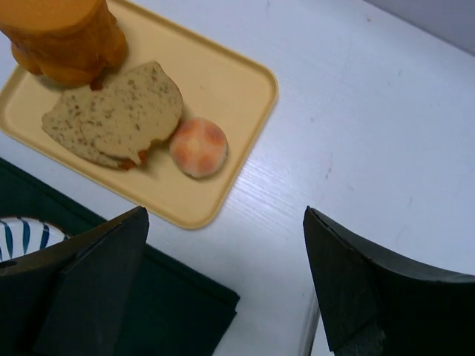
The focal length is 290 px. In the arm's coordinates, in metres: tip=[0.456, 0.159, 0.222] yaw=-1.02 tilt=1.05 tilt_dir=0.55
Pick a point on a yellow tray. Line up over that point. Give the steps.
Yellow tray: pixel (228, 89)
Going straight down, the gripper lands at: (231, 223)
Offset right in the picture ≈ -0.007 m
Offset up in the picture ≈ 0.166 m
Picture right, in the arm's axes = (cos(yaw), sin(yaw)) = (cos(-1.02), sin(-1.02)) = (0.523, -0.852)
Picture up, in the arm's axes = (-sin(yaw), cos(yaw)) = (0.852, 0.523)
Move = offset right × picture right + offset up × picture up = -0.007 × (0.523, -0.852) + 0.166 × (0.852, 0.523) = (0.138, 0.093) m
Goal = tip + move = (0.456, 0.159) + (0.138, 0.093) = (0.594, 0.252) m
Distance to move = √(0.138² + 0.093²) = 0.166 m
Lined up before moving (within 0.02 m)? 0.166 ≥ 0.02, so no
